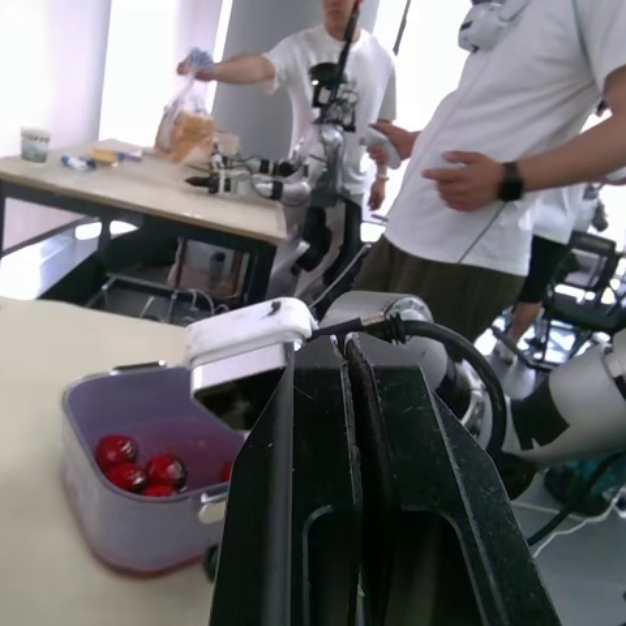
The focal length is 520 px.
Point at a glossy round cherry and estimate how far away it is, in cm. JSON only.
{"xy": [167, 470], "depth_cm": 36.5}
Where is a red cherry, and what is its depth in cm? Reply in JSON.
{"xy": [124, 475], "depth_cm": 36.0}
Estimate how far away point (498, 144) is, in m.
0.942
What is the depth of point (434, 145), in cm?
101.1
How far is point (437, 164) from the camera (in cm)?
100.2
